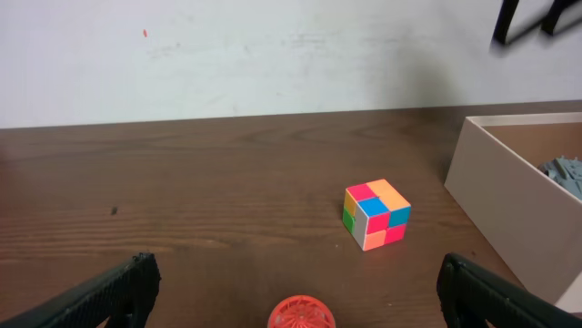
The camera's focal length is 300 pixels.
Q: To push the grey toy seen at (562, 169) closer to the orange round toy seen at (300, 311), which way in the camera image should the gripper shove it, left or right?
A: left
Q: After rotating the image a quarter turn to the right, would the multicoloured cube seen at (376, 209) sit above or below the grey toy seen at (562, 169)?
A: above
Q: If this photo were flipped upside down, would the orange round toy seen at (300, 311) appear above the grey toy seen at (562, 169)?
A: yes
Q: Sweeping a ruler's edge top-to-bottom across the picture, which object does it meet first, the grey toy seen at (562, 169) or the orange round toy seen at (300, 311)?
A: the grey toy
